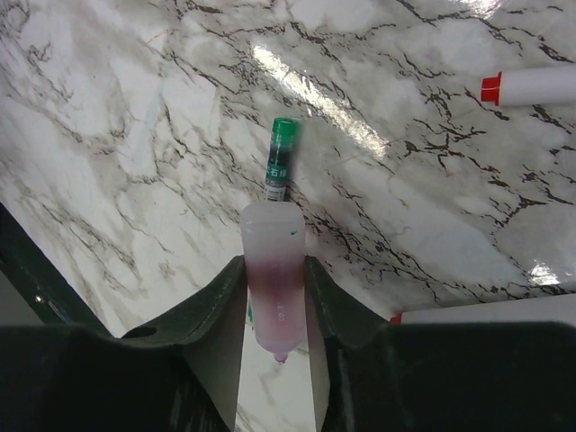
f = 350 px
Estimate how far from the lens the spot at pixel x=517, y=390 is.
The depth is 30 millimeters.
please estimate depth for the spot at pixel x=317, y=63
It's about 136 millimeters away.
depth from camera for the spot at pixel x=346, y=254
Its depth is about 159 millimeters.
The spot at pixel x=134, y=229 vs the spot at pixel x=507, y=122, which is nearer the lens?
The spot at pixel x=507, y=122, it seems.
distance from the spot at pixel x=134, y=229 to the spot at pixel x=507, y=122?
The distance is about 227 millimeters.
